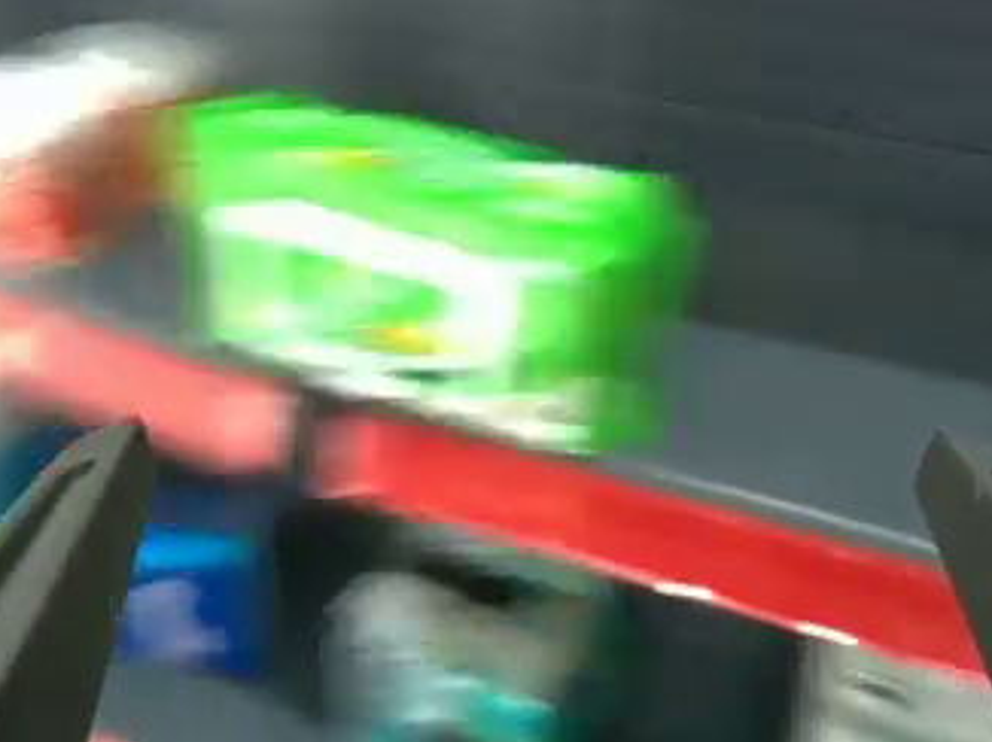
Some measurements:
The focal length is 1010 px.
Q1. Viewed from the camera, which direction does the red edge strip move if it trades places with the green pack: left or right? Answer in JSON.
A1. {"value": "left"}

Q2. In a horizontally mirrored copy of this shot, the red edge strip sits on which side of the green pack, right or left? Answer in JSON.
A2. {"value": "left"}

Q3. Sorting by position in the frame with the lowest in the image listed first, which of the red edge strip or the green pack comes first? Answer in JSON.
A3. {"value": "the red edge strip"}

